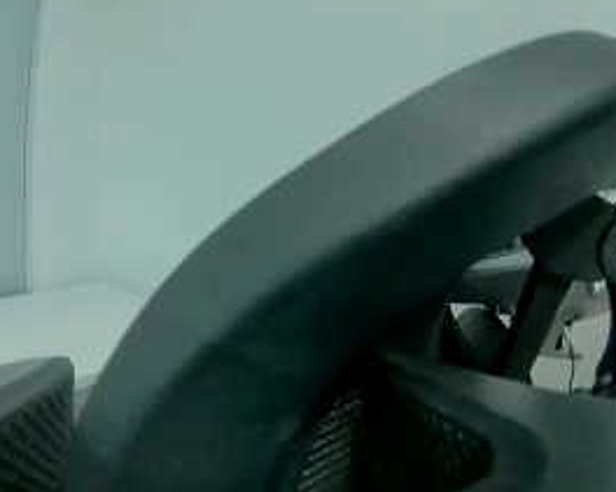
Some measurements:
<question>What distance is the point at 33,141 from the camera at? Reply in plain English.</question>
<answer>Depth: 0.886 meters.</answer>
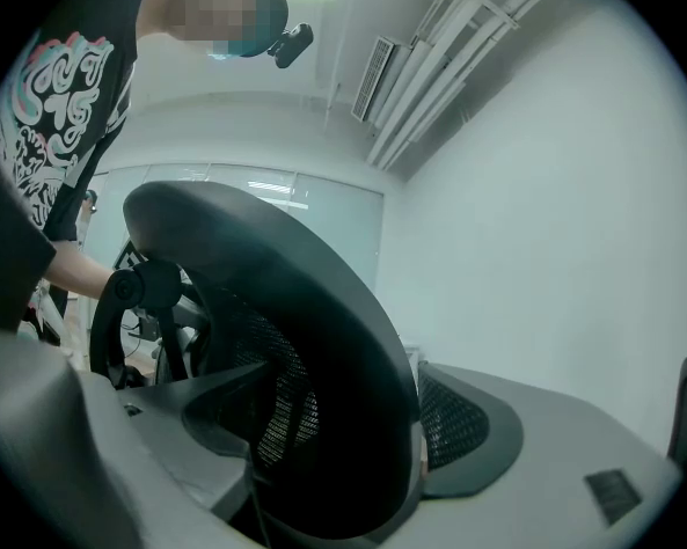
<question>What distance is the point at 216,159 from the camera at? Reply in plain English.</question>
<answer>Depth: 1.612 meters.</answer>
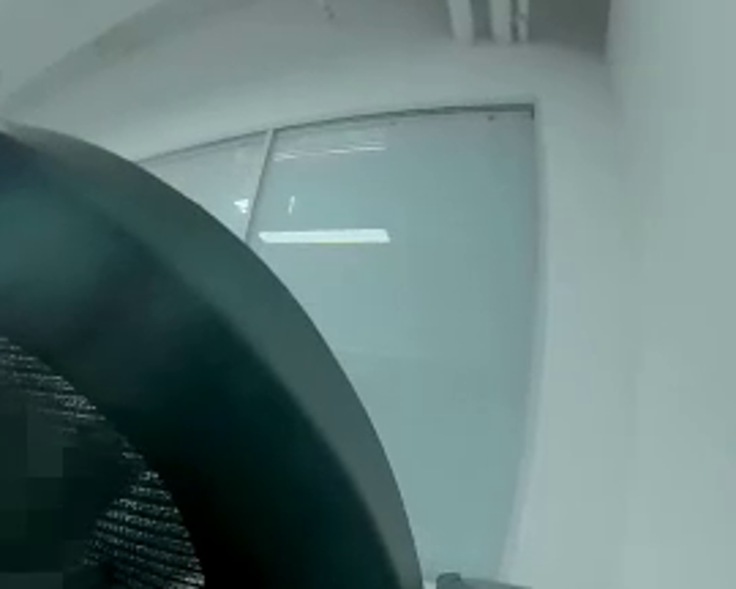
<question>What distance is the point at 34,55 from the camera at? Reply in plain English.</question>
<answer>Depth: 2.320 meters.</answer>
